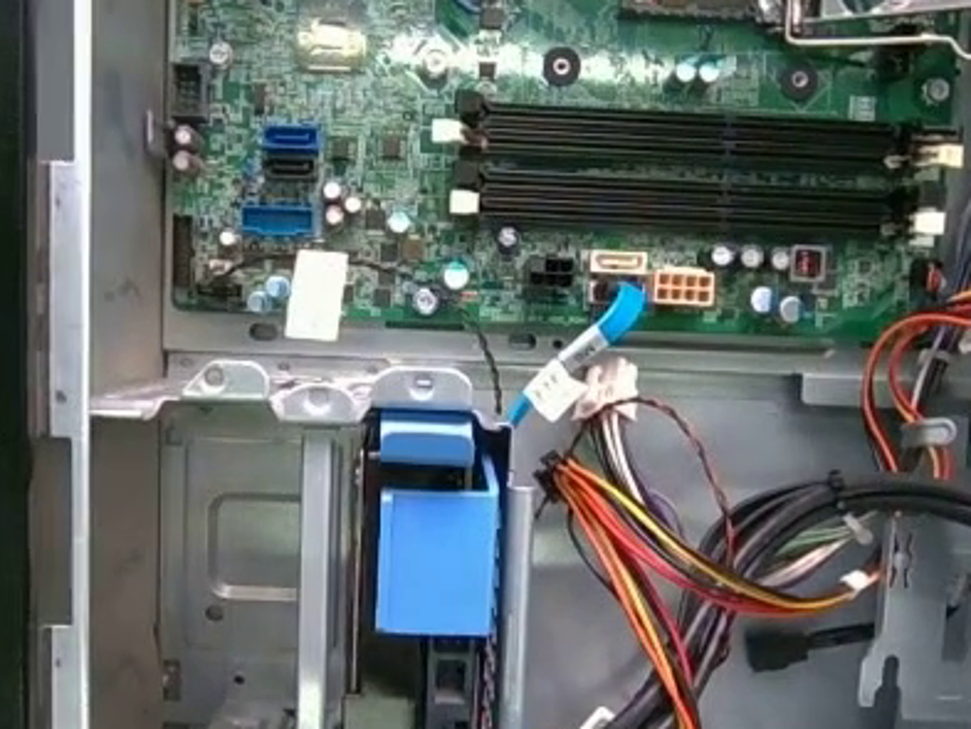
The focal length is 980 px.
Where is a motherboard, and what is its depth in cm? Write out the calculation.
Pixel: (495, 70)
Edges: (171, 66), (954, 94)
Span in pixels = sqrt((954 - 171)^2 + (94 - 66)^2) = 784 px
Actual span ≈ 24.5 cm
Distance = focal length * actual span / span in pixels = 980 * 24.5 / 784 = 30.6 cm
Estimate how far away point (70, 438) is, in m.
0.162
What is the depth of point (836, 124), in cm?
30.3
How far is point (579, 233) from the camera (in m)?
0.307
